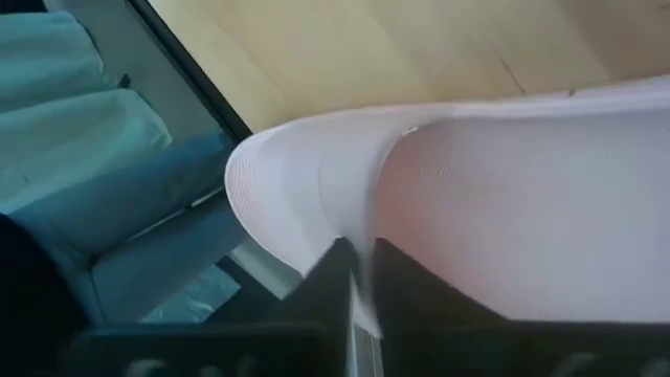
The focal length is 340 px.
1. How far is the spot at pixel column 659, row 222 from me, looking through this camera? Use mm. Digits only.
106
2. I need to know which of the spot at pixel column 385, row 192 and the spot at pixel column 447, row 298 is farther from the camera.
spot at pixel column 385, row 192
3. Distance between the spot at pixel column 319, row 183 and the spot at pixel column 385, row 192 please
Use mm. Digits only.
27
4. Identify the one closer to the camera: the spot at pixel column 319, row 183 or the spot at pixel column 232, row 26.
spot at pixel column 319, row 183
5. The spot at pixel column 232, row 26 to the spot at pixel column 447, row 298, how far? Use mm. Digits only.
168
